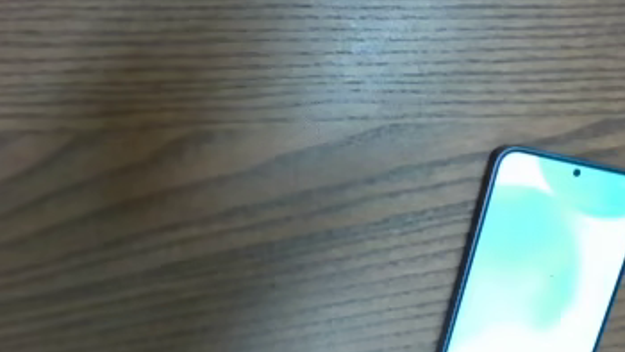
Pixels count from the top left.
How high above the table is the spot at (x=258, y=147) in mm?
Its height is 0 mm.

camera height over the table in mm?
The camera is at 254 mm.

